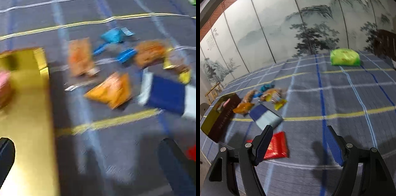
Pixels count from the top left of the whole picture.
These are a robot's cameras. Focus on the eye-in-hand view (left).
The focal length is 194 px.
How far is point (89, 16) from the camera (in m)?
0.398
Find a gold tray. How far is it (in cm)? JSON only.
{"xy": [24, 156], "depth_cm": 23.0}
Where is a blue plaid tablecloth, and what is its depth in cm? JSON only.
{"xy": [119, 187], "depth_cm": 20.9}
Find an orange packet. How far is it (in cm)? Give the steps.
Pixel: (111, 90)
Opposite edges: (103, 81), (121, 105)
Apparent size = √((121 - 103)² + (105 - 81)²) = 30 px
Physical size ≈ 4.2 cm
Distance from the camera = focal length × physical size / apparent size = 194 × 4.2 / 30 = 27.2 cm
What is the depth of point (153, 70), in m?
0.315
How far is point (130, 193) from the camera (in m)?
0.205
